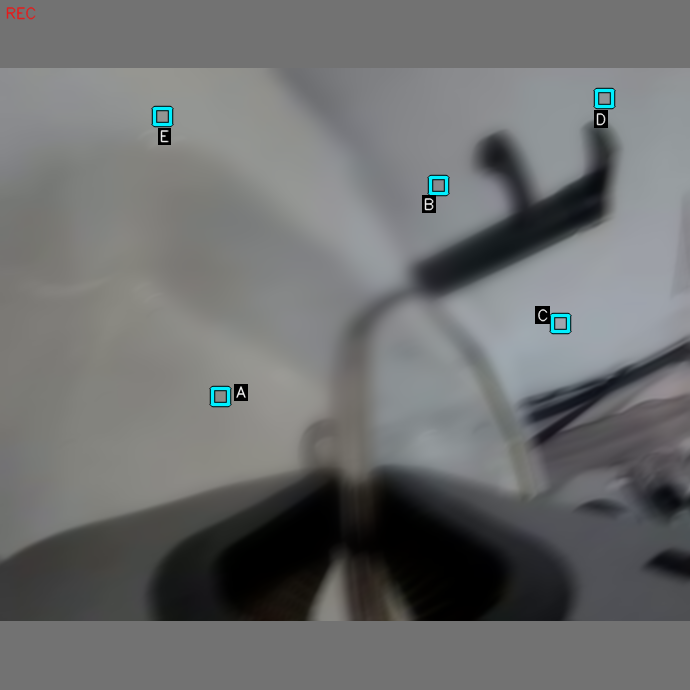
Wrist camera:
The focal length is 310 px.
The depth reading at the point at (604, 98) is twenty centimetres.
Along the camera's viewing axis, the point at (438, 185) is twenty-nine centimetres out.
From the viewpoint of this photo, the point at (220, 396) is twenty-two centimetres away.
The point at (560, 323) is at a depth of forty-eight centimetres.
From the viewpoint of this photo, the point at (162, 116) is twelve centimetres away.
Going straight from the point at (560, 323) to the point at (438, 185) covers thirty-six centimetres.
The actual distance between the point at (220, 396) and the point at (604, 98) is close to forty-five centimetres.
